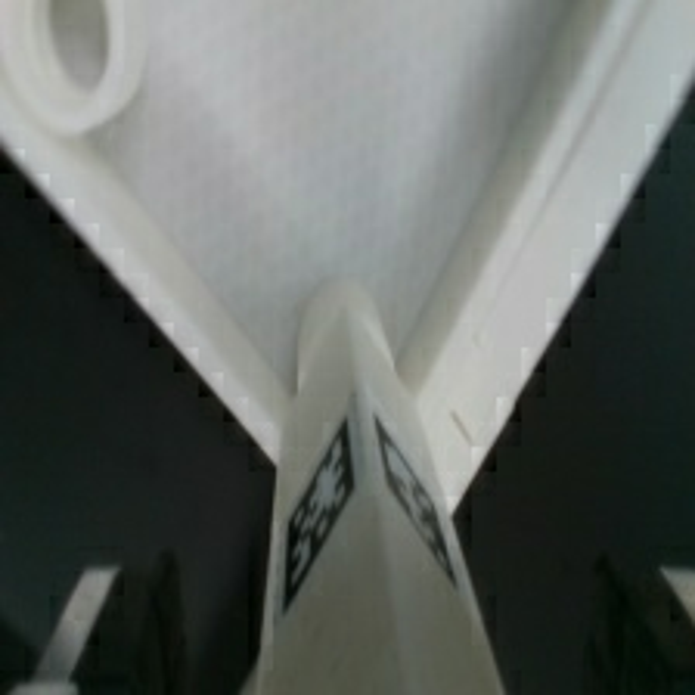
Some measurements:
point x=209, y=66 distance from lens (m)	0.162
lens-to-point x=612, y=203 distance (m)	0.159
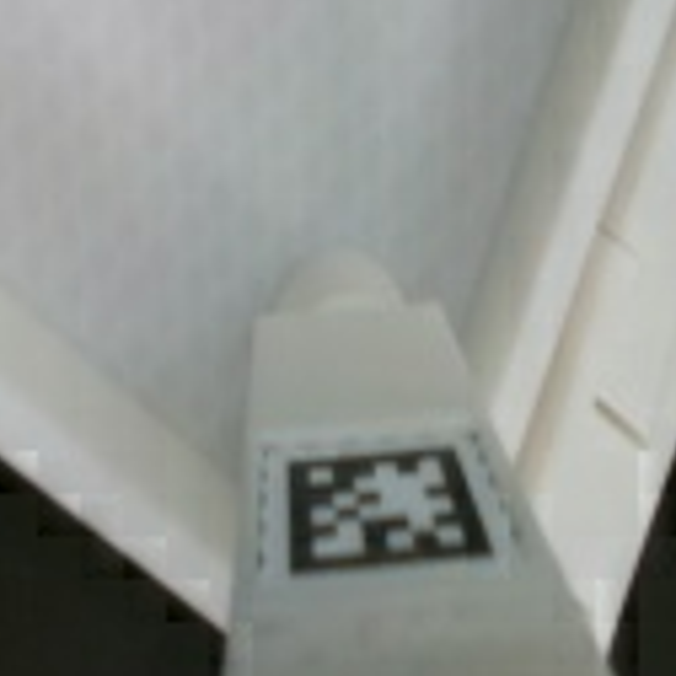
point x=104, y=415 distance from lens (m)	0.147
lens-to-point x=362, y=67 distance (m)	0.157
